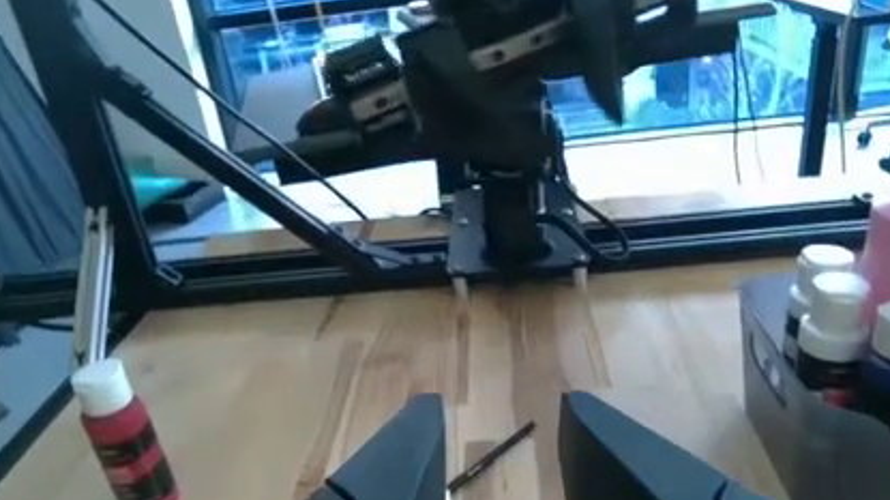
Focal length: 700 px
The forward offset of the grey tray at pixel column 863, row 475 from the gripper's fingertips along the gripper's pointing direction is 7 in.
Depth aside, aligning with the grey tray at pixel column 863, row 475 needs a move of 7 in to the right and 5 in down.
